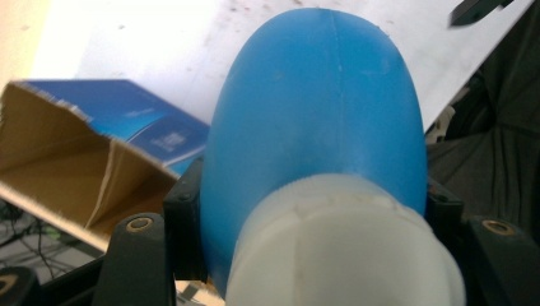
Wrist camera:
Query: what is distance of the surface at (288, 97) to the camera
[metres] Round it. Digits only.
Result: 0.08
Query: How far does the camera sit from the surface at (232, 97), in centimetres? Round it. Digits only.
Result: 8
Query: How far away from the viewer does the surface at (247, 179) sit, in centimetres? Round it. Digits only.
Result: 8
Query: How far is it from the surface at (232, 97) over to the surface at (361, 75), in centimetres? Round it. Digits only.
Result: 4
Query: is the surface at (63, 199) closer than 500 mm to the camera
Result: Yes
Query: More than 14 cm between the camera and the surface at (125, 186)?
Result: Yes
